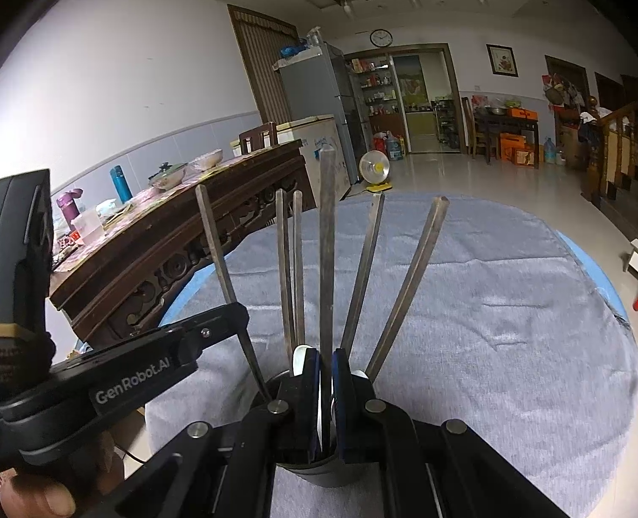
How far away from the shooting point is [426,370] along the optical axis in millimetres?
249

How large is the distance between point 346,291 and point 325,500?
11.78 inches

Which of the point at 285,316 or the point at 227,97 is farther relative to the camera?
the point at 227,97

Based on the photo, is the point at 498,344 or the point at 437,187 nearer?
the point at 498,344

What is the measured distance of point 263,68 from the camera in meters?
2.251

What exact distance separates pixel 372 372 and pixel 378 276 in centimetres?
28.9

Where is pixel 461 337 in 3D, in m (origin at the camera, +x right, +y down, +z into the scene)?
(0.173, 0.091, 0.271)

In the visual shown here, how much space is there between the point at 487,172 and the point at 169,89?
3.465m

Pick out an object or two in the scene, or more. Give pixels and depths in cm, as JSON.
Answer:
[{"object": "grey table", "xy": [487, 328], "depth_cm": 26.8}, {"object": "cup", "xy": [318, 471], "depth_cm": 13.0}]

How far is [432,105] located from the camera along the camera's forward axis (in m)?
3.932

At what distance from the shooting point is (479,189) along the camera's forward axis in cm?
224.9

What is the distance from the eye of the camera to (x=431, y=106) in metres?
3.973

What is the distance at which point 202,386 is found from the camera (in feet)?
0.978

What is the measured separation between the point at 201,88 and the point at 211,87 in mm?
117

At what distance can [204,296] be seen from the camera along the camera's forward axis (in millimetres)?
492

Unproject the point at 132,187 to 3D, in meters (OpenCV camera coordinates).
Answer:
(-1.094, -0.454, 1.216)

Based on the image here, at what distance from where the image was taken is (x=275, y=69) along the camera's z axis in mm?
2430

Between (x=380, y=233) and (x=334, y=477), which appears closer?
(x=334, y=477)
